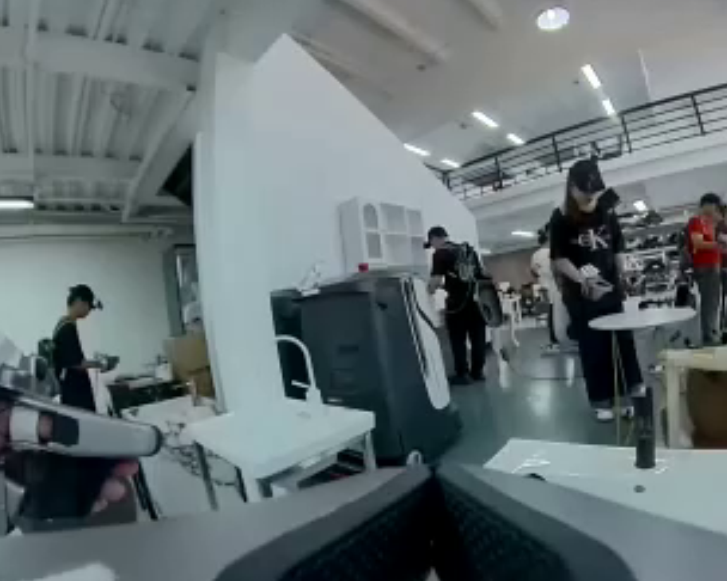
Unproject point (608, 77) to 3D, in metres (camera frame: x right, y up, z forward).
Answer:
(4.593, 4.232, 5.423)

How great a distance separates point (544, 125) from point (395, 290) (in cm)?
731.5

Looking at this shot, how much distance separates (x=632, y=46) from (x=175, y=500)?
7896 mm

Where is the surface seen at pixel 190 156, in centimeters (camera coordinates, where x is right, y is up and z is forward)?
(-157.6, 117.8, 310.1)

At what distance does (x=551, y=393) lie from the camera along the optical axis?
8.057 feet

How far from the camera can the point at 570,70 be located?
17.593 feet

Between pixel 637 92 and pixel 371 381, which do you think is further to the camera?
pixel 637 92

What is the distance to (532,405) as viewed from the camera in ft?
7.588

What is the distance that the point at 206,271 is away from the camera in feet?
6.302

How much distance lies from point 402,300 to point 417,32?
610.8 centimetres

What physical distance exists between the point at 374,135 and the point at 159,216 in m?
2.706

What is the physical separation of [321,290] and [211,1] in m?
1.678

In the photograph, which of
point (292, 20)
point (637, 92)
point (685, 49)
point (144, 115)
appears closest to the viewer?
point (292, 20)

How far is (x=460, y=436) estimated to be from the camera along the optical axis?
6.774ft

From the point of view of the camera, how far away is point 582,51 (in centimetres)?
502.0

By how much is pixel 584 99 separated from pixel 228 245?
25.192 ft

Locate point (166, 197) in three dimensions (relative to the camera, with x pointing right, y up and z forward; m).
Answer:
(-2.138, 0.982, 3.740)

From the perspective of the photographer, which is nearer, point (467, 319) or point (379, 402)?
point (379, 402)

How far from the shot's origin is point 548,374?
2969 millimetres

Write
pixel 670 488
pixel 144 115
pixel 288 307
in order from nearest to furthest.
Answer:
1. pixel 670 488
2. pixel 288 307
3. pixel 144 115

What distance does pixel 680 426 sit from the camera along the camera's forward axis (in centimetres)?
63.9

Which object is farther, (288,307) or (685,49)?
(685,49)

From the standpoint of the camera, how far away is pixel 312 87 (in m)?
3.334
